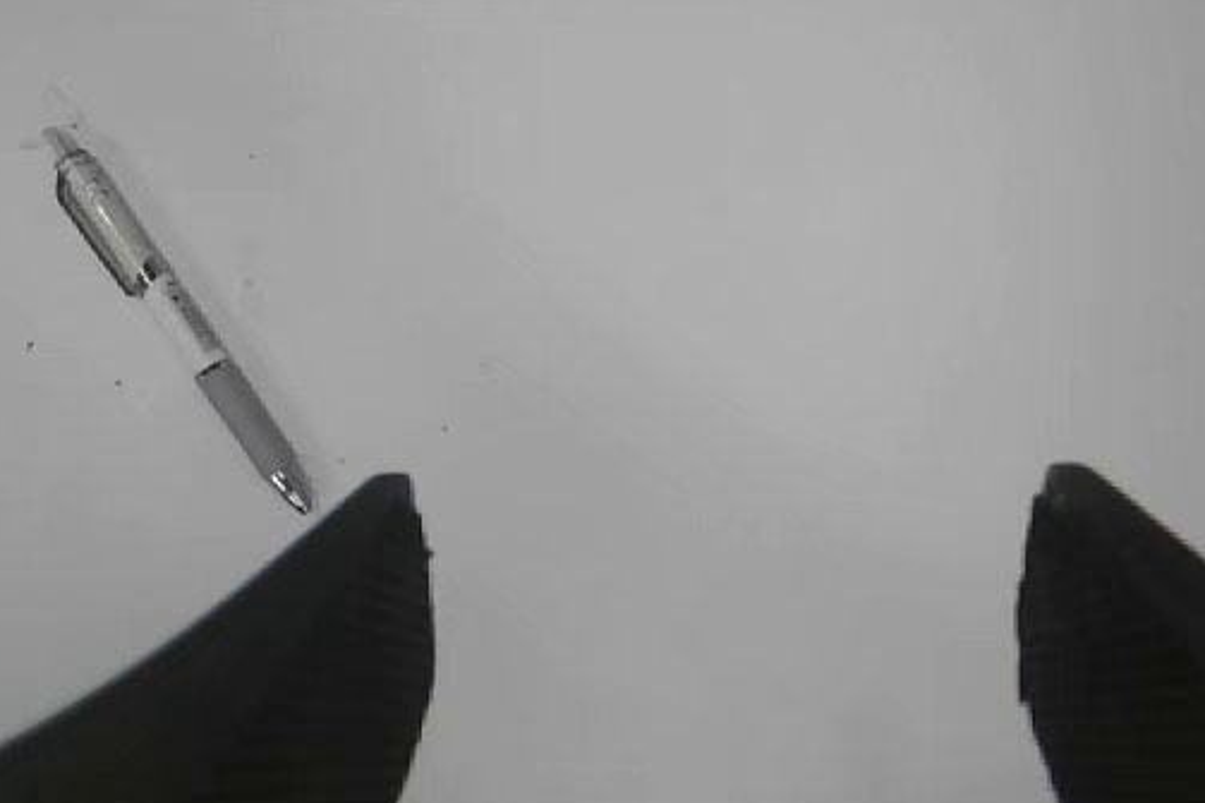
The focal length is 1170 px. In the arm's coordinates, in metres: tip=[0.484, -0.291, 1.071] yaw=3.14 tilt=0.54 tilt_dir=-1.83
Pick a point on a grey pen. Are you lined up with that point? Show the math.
Grey pen: pixel (92, 200)
Going straight down, the gripper lands at: (578, 410)
Gap right in the image ~ -0.155 m
Gap up in the image ~ 0.070 m
Image right, in the arm's axes = (cos(yaw), sin(yaw)) = (cos(3.14), sin(3.14)) = (-1.000, 0.002)
Image up, in the arm's axes = (-sin(yaw), cos(yaw)) = (-0.002, -1.000)
Move = gap right * image right + gap up * image up = -0.155 * (-1.000, 0.002) + 0.070 * (-0.002, -1.000) = (0.155, -0.070) m
Goal = tip + move = (0.484, -0.291) + (0.155, -0.070) = (0.639, -0.361) m
Distance to move = sqrt(0.155**2 + (-0.070)**2) = 0.170 m
Lined up (within 0.02 m)? 0.170 >= 0.02, so no
